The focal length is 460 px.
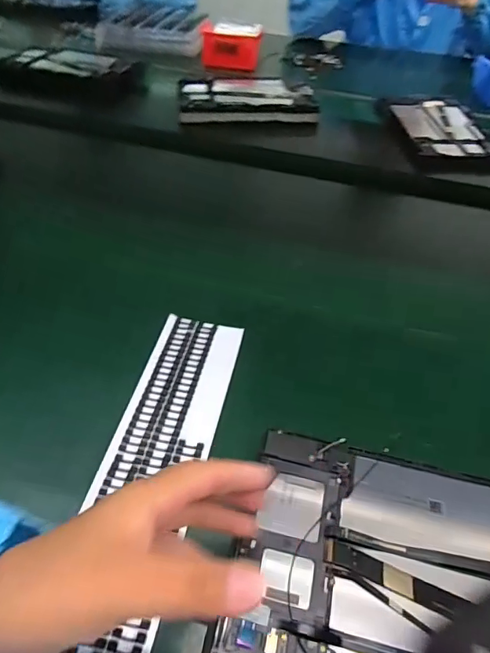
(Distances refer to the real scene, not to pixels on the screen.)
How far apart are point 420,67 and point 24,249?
1.058 meters

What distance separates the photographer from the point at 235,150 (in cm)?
87.5

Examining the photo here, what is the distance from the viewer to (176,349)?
41.6cm

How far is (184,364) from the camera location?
40.5 centimetres

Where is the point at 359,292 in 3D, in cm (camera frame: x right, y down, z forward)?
(23.3, -7.0, 93.6)

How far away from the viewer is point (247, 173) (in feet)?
3.013

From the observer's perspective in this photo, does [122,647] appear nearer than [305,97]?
Yes

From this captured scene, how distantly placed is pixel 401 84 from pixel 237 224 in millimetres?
667

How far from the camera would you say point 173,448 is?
0.348m

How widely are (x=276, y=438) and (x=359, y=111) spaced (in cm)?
103.3

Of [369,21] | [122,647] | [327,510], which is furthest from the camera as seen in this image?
[369,21]

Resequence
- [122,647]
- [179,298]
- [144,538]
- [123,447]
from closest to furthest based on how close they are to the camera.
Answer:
[144,538] < [122,647] < [123,447] < [179,298]

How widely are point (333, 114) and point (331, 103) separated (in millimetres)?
24

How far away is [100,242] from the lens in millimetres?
805

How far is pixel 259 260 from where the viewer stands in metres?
0.946

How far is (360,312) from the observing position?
92.6 cm

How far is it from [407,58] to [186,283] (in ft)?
2.736

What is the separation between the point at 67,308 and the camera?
30.69 inches

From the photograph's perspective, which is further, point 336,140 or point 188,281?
point 336,140

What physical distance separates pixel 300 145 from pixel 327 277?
263mm

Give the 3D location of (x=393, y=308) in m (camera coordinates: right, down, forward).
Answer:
(0.288, -0.036, 0.892)

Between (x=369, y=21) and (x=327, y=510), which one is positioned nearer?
(x=327, y=510)

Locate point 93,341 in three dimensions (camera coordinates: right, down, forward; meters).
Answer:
(-0.272, 0.026, 0.824)
